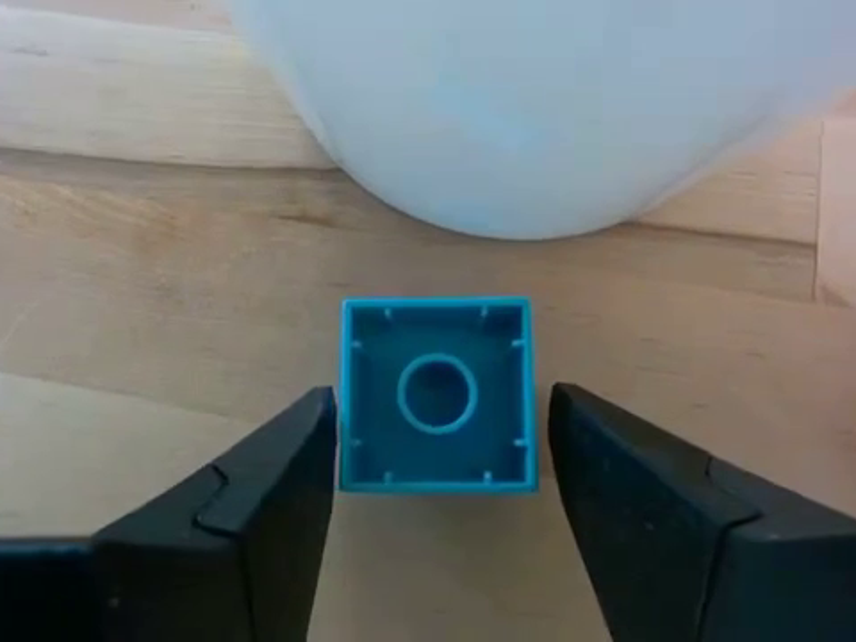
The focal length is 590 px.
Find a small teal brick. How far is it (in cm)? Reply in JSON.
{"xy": [439, 393], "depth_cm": 9.7}
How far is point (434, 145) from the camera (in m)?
0.086
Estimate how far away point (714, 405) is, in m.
0.116
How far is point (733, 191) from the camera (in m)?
0.124
